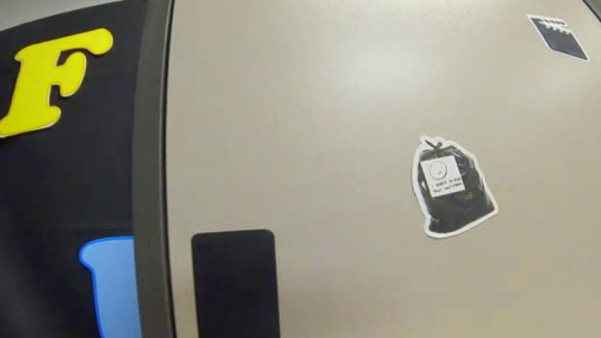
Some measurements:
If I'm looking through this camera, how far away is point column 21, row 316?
Approximately 47.4 centimetres.
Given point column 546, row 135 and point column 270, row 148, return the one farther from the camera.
Point column 546, row 135.
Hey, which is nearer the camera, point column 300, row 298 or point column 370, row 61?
Point column 300, row 298.
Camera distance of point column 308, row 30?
Approximately 20.8 centimetres.
